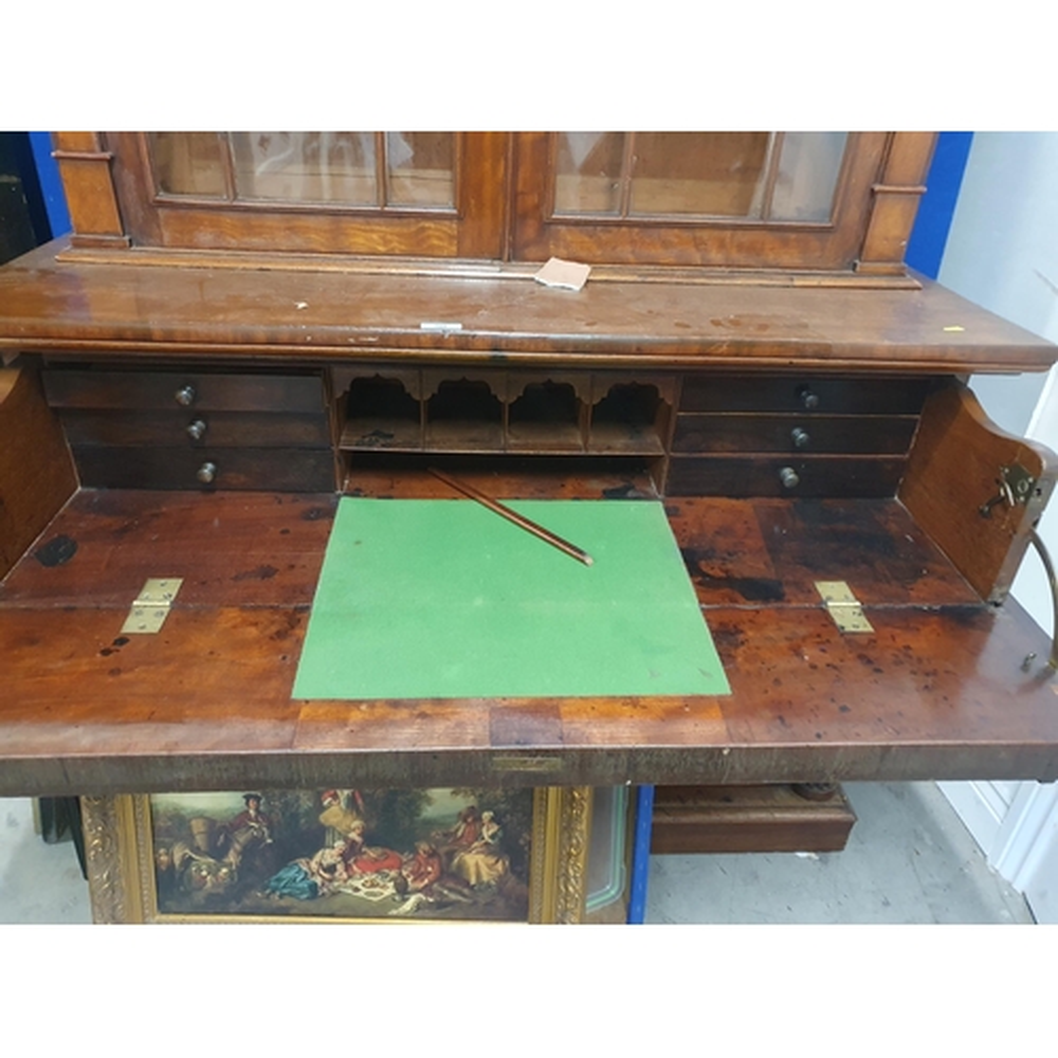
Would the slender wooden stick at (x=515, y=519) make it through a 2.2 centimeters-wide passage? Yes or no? Yes
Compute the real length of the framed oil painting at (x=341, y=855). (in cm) 64 centimeters
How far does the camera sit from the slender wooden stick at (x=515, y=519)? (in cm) 149 centimeters
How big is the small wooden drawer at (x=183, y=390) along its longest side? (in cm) 33 centimeters
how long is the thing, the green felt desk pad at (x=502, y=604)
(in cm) 43 centimeters
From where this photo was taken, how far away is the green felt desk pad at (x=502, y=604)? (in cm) 137 centimeters
